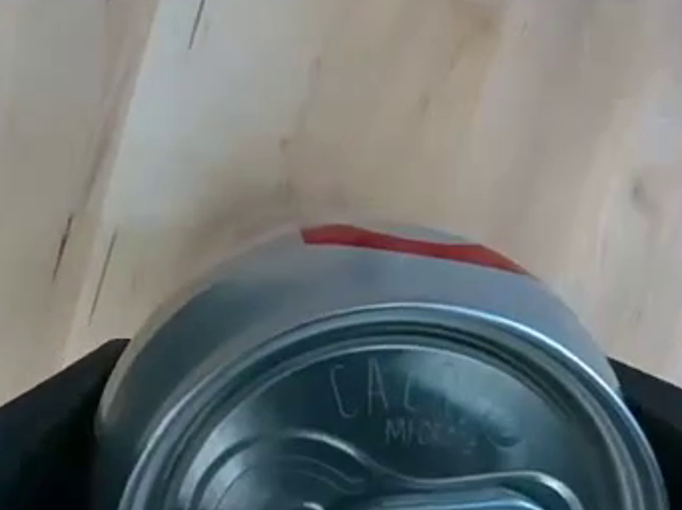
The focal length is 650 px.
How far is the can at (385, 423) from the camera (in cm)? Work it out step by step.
Actual size ≈ 6.3 cm
Opposite edges: (96, 425), (634, 422)
Apparent size = √((634 − 96)² + (425 − 422)²) = 538 px
Distance from the camera = focal length × actual size / apparent size = 650 × 6.3 / 538 = 7.6 cm
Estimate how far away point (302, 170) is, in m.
0.177
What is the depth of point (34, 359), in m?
0.178
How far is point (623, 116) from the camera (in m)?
0.181
